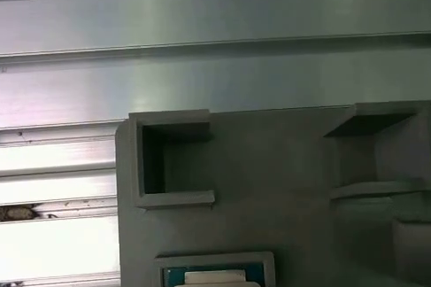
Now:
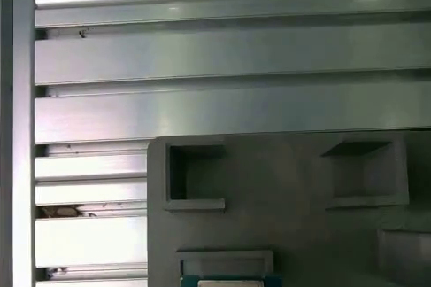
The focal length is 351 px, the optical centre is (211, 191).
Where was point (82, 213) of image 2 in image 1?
[40, 215]
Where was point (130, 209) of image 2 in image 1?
[99, 207]
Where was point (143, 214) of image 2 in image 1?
[115, 213]
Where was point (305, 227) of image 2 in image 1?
[309, 221]
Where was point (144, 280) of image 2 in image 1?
out of view
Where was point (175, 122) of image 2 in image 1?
[150, 100]
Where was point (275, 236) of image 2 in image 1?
[274, 233]
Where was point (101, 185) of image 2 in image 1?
[61, 179]
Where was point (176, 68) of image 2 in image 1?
[149, 36]
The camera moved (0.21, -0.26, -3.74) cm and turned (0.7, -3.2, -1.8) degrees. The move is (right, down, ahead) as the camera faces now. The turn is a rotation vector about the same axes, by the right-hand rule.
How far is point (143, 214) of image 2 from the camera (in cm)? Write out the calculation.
Match in image 1: (115, 213)
Lens distortion: small
With the camera's turn undone = (115, 213) rotated by (-0.7, 3.2, 1.8) degrees = (135, 214)
Disparity in x = 135 - 143 = -8 px, too small to triangulate
Estimated depth ≈ 22.3 cm
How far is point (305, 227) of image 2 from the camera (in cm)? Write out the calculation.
Match in image 1: (309, 221)
Lens distortion: small
With the camera's turn undone = (309, 221) rotated by (-0.7, 3.2, 1.8) degrees = (330, 229)
Disparity in x = 330 - 305 = 25 px
Pixels from centre = 330 - 211 = 119 px
Depth = (focal length × move right - pixels from centre × move ahead) / disparity = (351 × 0.21 - 119 × (-3.74)) / 25 = (73.71 - (-445.06)) / 25 = 518.77 / 25 = 20.8 cm
